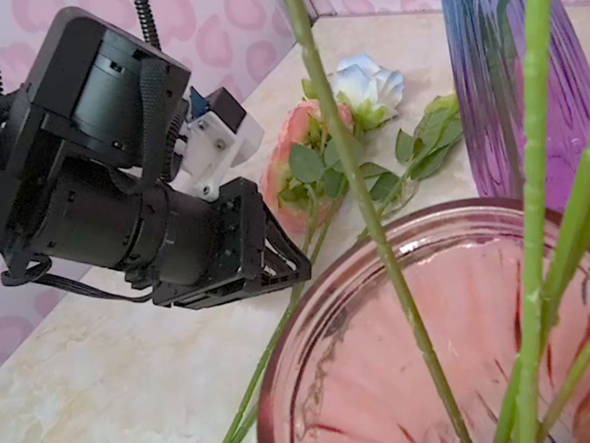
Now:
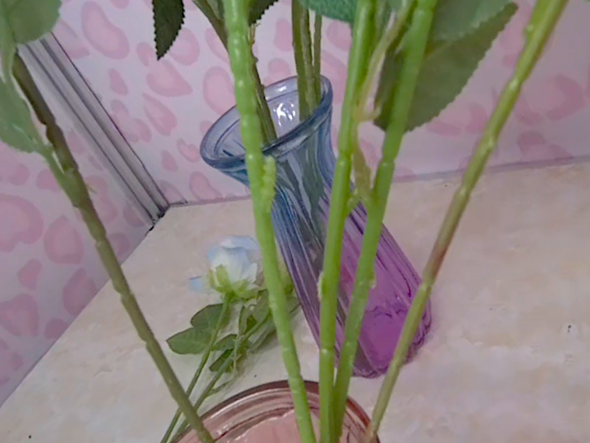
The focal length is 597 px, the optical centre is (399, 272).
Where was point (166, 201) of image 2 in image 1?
[315, 12]
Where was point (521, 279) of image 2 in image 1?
out of view
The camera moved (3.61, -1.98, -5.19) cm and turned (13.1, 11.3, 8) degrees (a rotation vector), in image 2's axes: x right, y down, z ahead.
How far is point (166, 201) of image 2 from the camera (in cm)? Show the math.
Same point in image 1: (315, 12)
Lens distortion: small, but non-square pixels can throw off triangulation
Depth by eye ≈ 97.4 cm
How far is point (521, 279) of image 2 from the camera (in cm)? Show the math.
Same point in image 1: out of view, so can't triangulate
Depth by eye ≈ 53.0 cm
